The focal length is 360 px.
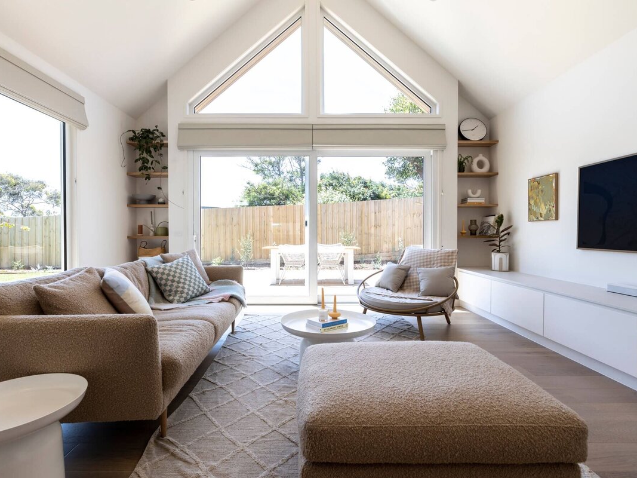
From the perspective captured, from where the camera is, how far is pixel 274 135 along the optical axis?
176 inches

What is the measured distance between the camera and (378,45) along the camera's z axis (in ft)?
14.8

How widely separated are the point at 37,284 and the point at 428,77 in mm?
4554

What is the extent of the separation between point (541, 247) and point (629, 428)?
2.34 meters

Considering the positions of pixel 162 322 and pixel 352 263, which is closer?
pixel 162 322

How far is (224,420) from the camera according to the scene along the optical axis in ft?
6.16

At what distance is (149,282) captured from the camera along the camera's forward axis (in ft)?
9.59

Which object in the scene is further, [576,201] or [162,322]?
[576,201]

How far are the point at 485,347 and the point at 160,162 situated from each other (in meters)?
4.34

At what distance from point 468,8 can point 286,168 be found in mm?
2569

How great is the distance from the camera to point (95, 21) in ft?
10.1

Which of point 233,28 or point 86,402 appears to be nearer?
point 86,402

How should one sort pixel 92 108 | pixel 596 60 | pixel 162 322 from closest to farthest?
pixel 162 322, pixel 596 60, pixel 92 108

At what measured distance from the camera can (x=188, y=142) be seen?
441cm

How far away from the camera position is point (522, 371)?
8.42 feet

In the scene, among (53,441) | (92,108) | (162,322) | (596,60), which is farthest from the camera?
(92,108)

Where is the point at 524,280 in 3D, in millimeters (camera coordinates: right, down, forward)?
(2029, 409, 3577)

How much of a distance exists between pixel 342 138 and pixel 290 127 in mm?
671

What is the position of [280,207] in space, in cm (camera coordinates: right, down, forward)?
(-50, -42, 470)

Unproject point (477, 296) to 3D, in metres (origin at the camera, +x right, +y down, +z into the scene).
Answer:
(1.83, 0.66, 4.16)

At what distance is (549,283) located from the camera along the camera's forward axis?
3352 millimetres

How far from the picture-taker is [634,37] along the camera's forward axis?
2.75 m

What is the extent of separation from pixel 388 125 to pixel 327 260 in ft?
6.16
